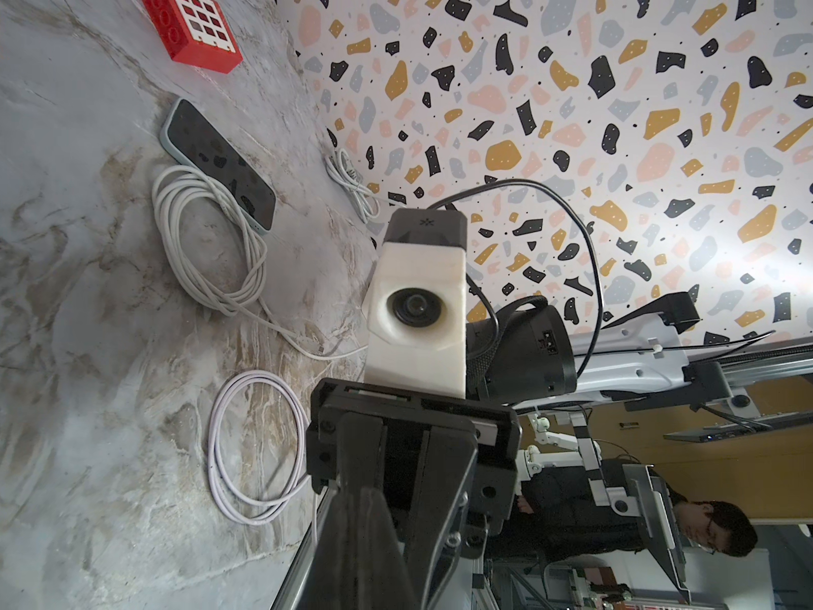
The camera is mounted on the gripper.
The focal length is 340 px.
(1) Would the hand remain short of the phone at (193, 143) following a 20in forward move along its axis? (Y/N)
Solution: N
(2) how far left or right do the fingers have to go to be in line with the phone at (193, 143)
Solution: 6.9in left
